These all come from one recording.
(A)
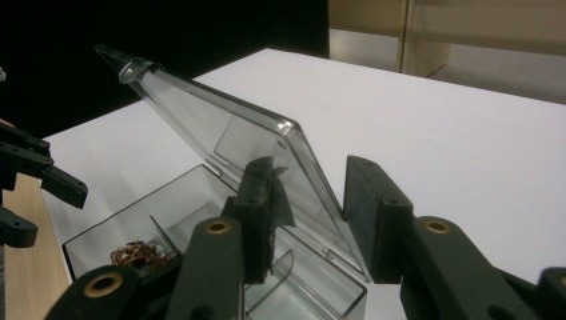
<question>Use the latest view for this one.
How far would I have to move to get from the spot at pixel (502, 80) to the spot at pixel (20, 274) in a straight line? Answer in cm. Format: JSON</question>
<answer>{"estimate_cm": 170.6}</answer>
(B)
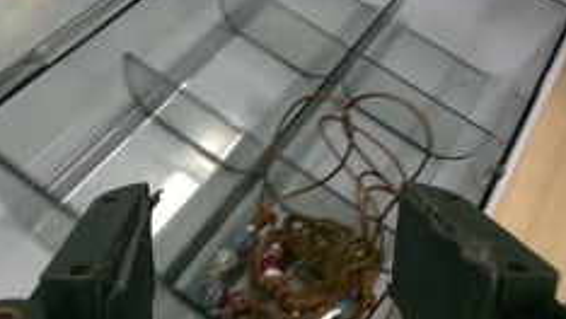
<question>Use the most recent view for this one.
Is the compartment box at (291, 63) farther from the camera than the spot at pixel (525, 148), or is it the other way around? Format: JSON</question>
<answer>{"estimate": "spot at pixel (525, 148)"}</answer>
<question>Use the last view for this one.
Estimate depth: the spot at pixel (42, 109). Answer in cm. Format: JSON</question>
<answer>{"estimate_cm": 15.2}</answer>
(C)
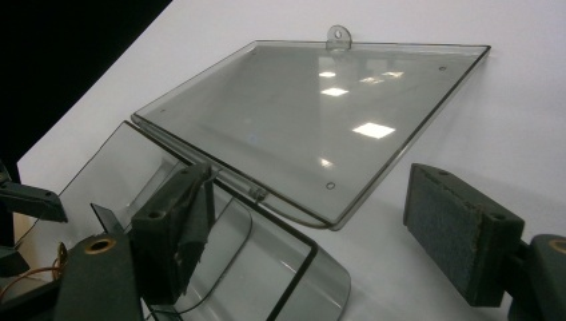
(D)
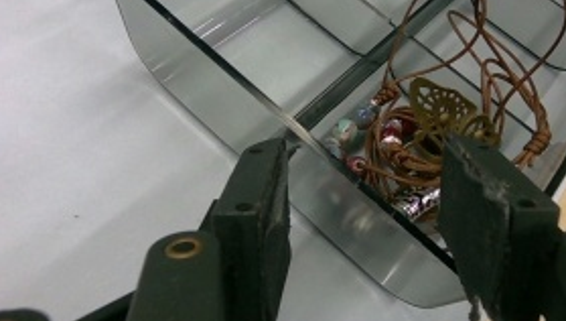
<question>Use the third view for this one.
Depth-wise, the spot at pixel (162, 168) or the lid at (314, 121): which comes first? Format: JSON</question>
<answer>{"estimate": "lid at (314, 121)"}</answer>
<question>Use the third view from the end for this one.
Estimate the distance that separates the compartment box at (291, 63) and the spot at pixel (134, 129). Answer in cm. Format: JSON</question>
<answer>{"estimate_cm": 7.4}</answer>
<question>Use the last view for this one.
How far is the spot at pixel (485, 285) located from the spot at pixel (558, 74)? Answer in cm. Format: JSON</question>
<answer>{"estimate_cm": 13.6}</answer>
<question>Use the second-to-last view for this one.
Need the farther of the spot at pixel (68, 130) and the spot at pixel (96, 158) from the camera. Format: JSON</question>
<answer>{"estimate": "spot at pixel (68, 130)"}</answer>
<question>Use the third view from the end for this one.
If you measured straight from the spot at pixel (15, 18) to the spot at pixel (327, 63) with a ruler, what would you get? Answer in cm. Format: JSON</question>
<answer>{"estimate_cm": 13.2}</answer>
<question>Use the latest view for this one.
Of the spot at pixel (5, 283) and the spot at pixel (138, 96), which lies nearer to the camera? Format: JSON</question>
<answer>{"estimate": "spot at pixel (5, 283)"}</answer>
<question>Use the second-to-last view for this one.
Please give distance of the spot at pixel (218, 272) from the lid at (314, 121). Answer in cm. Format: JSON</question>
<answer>{"estimate_cm": 9.8}</answer>
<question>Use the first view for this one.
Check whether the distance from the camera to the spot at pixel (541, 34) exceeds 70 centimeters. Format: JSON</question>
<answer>{"estimate": true}</answer>
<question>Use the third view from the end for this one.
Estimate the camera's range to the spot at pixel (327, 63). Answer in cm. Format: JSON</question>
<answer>{"estimate_cm": 21.7}</answer>
